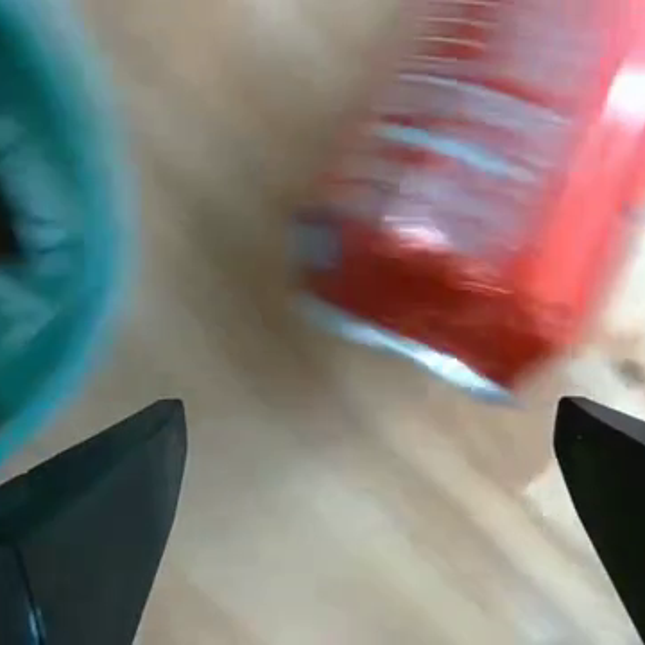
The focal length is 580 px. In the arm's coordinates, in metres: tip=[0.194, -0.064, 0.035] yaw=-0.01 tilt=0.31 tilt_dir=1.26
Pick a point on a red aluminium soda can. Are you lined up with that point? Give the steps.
Red aluminium soda can: at (466, 224)
Spot straight below the gripper: (346, 380)
Error right in the image ≈ 0.012 m
Error up in the image ≈ 0.036 m
Image right, in the arm's axes = (cos(yaw), sin(yaw)) = (cos(-0.01), sin(-0.01)) = (1.000, -0.010)
Image up, in the arm's axes = (-sin(yaw), cos(yaw)) = (0.010, 1.000)
Move = error right × image right + error up × image up = 0.012 × (1.000, -0.010) + 0.036 × (0.010, 1.000) = (0.012, 0.036) m
New position = tip + move = (0.194, -0.064) + (0.012, 0.036) = (0.206, -0.028) m
Length of the move = √(0.012² + 0.036²) = 0.038 m
Lined up (within 0.02 m)? 0.038 ≥ 0.02, so no
